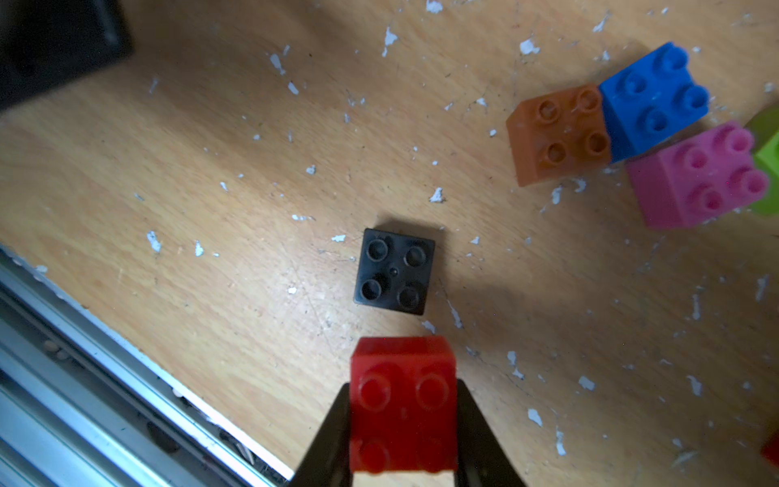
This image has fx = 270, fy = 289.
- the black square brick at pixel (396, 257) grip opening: 0.03 m
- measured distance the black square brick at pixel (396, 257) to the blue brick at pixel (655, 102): 0.12 m
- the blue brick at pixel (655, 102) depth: 0.11 m
